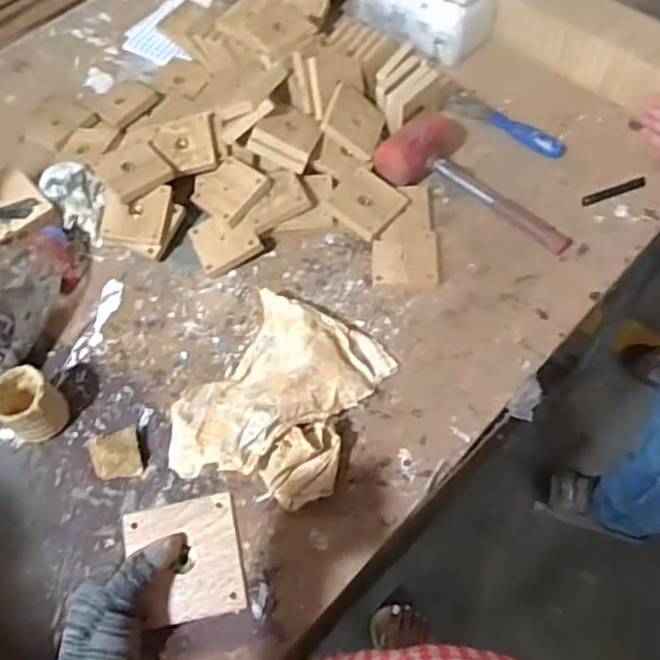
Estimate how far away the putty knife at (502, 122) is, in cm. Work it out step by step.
Edge pixels: (450, 97), (565, 151)
Real span parallel to the image plane: about 18.5 cm
Apparent span = sqrt((565 - 450)^2 + (151 - 97)^2) = 127 px
Focal length: about 660 px
Depth = focal length * real span / apparent span = 660 * 18.5 / 127 = 96.1 cm
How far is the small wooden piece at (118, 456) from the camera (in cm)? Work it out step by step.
Edge pixels: (91, 462), (140, 449)
Real span parallel to the image plane: about 5.7 cm
Apparent span = sqrt((140 - 91)^2 + (462 - 449)^2) = 51 px
Depth = focal length * real span / apparent span = 660 * 5.7 / 51 = 73.8 cm
